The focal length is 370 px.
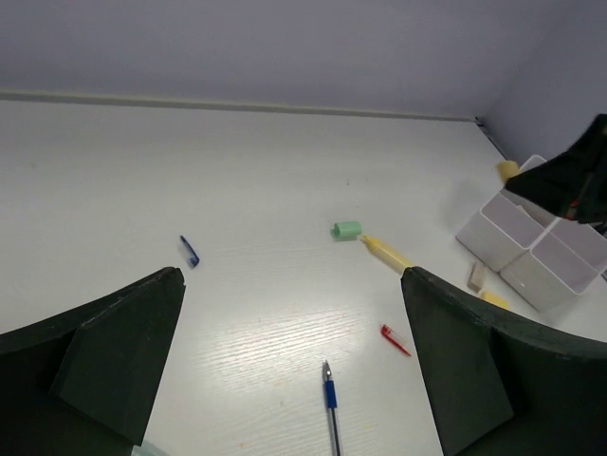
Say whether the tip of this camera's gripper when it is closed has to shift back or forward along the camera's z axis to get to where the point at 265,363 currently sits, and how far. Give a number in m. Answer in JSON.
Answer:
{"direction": "forward", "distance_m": 0.268}

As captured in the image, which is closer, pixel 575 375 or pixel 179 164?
pixel 575 375

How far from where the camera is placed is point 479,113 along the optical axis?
972 mm

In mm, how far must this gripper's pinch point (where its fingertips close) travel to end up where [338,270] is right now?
382

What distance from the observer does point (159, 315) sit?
0.129 metres

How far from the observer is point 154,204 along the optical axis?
50.3 cm

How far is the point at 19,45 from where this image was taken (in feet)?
1.751

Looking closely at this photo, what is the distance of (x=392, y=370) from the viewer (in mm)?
458

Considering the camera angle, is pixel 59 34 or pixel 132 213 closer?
pixel 132 213

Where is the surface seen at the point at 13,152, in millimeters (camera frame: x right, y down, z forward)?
(-390, -108, 489)

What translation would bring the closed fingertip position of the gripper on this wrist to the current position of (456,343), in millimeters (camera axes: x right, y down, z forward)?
(46, 13, -51)

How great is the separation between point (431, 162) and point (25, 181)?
2.251 ft

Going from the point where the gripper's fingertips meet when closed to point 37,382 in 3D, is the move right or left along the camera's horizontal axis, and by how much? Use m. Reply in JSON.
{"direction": "left", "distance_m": 0.047}

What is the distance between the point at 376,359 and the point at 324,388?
0.260 feet

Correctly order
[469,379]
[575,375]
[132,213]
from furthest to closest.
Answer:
[132,213]
[469,379]
[575,375]

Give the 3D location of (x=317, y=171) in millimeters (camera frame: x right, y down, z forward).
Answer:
(19, -107, 640)

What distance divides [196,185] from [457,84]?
0.666 meters

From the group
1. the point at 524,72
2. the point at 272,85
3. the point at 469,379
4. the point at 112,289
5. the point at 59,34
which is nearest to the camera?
the point at 469,379

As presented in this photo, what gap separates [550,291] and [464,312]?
578 mm

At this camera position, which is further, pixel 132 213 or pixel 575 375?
pixel 132 213

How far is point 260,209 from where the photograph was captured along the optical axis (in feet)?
1.811

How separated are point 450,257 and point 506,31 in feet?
1.749

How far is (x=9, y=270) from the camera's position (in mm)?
397

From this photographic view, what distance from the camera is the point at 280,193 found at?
585 mm

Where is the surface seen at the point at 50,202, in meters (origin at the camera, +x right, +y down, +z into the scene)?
(-0.320, -0.038, 0.460)

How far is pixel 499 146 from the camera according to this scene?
932 millimetres

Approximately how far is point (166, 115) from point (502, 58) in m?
0.745
